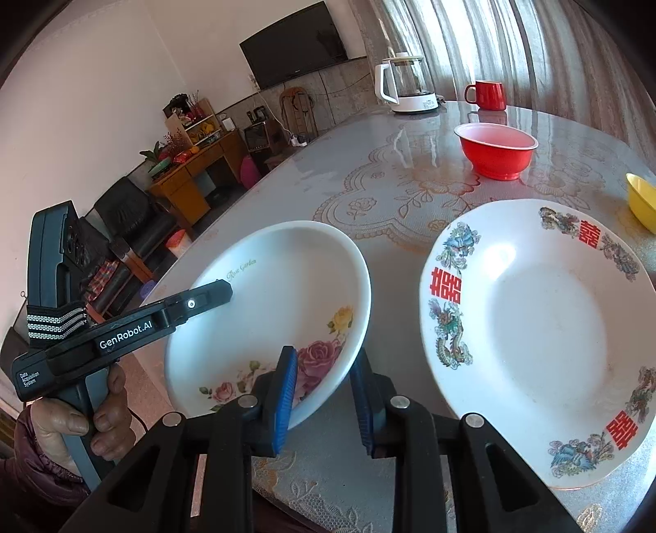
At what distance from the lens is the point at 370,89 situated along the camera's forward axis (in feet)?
4.90

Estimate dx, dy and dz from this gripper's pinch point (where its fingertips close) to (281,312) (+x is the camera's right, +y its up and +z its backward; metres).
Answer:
(-0.028, 0.019, -0.036)

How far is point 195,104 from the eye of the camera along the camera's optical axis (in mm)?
2210

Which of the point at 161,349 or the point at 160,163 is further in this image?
the point at 160,163

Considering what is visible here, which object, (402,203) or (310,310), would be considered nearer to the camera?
(310,310)

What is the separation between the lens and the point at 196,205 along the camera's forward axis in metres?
2.32

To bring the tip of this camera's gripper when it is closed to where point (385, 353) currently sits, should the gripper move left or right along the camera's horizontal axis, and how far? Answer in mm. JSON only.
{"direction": "right", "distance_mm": 39}

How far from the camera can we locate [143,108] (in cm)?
177.6

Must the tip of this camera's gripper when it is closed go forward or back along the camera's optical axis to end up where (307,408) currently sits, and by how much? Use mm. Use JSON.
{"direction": "back", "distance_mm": 31}

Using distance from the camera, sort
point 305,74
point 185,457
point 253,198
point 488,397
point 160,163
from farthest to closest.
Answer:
point 160,163 → point 305,74 → point 253,198 → point 488,397 → point 185,457

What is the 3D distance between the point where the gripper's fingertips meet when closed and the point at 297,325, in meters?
0.03

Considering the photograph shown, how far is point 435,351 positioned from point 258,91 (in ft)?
9.08

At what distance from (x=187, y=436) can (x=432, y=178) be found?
0.33m

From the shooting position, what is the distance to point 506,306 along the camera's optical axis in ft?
0.44

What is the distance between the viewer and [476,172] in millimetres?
258

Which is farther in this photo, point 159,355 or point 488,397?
point 159,355

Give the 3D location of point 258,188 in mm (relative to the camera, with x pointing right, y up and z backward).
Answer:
(-117, 180, -427)

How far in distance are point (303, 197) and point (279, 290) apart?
0.21 meters

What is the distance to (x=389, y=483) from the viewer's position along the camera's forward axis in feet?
0.33

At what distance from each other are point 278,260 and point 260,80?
8.463ft

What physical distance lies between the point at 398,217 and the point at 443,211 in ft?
0.16

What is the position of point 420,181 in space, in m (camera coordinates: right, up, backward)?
(0.122, 0.131, -0.277)

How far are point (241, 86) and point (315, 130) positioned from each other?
102.2 cm

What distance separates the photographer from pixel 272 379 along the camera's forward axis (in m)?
0.09

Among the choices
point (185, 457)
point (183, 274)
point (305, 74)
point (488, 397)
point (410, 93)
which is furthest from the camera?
point (305, 74)

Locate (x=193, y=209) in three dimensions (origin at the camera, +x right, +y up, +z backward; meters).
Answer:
(-1.352, 0.804, -2.305)

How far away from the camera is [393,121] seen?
0.50m
